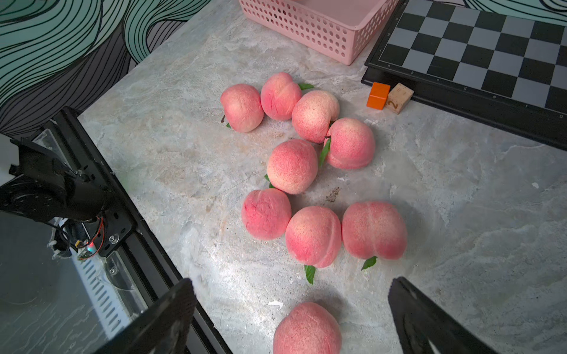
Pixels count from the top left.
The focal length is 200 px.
[INFO] lens-to-surface at (x=286, y=69) distance: 42.8 centimeters
[INFO] lens-to-surface at (x=82, y=34) distance: 45.8 centimeters
[INFO] camera depth of the surface at (x=231, y=233): 33.2 centimeters
[INFO] 3D distance between the surface at (x=82, y=34) and the surface at (x=189, y=23): 23.6 centimeters
